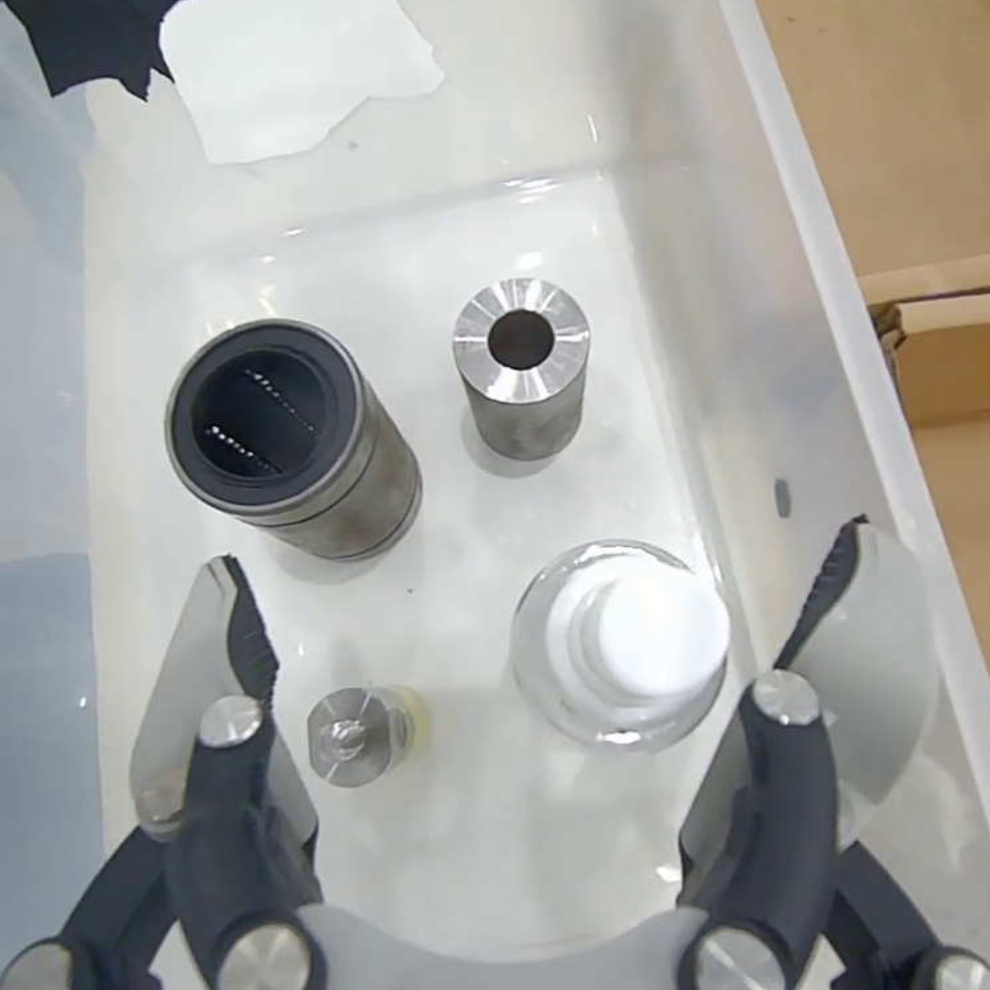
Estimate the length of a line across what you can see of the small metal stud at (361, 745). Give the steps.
Real size ≈ 2.5 cm
Edges: (361, 688), (361, 786)
Apparent size = 786 − 688 = 98 px
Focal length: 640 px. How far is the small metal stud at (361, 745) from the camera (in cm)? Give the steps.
Depth = focal length × real size ÷ apparent size = 640 × 2.5 ÷ 98 = 16.3 cm
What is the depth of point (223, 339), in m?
0.16
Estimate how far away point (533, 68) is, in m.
0.20
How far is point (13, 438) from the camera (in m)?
0.15
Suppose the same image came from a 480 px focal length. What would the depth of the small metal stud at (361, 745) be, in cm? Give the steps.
Depth = focal length × real size ÷ apparent size = 480 × 2.5 ÷ 98 = 12.2 cm
